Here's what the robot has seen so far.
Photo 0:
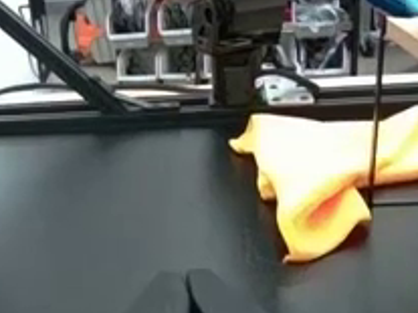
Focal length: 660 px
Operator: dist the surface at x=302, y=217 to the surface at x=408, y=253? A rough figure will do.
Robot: 75 mm
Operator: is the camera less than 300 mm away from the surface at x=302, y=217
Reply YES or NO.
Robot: NO
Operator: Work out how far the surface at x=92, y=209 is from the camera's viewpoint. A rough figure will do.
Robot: 557 mm
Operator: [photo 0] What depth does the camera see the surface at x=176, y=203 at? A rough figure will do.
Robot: 564 mm
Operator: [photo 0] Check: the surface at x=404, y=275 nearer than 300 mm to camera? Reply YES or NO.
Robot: NO
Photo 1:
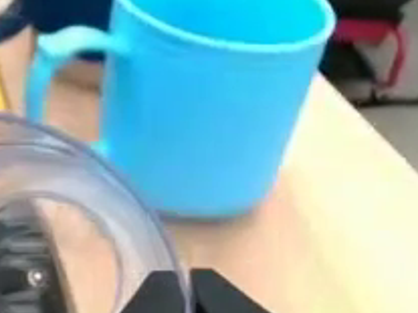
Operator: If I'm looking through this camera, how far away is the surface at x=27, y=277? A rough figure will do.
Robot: 145 mm
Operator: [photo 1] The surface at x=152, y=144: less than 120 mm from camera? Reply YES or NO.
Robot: NO
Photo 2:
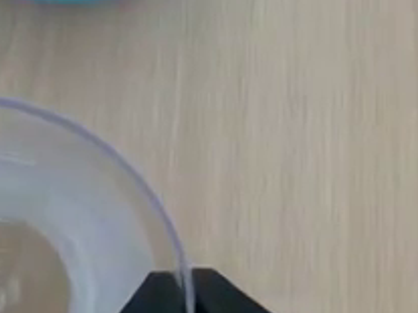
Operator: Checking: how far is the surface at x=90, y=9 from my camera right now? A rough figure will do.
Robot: 180 mm
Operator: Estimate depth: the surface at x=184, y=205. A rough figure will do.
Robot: 174 mm
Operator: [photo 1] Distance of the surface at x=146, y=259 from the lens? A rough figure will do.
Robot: 142 mm
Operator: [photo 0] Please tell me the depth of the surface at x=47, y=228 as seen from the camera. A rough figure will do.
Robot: 526 mm
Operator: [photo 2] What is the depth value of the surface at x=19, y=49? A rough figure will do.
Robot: 175 mm
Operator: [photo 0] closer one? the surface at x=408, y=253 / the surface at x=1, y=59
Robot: The surface at x=408, y=253
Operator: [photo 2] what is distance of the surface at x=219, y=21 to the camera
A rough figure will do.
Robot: 182 mm
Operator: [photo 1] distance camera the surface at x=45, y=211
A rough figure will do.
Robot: 144 mm
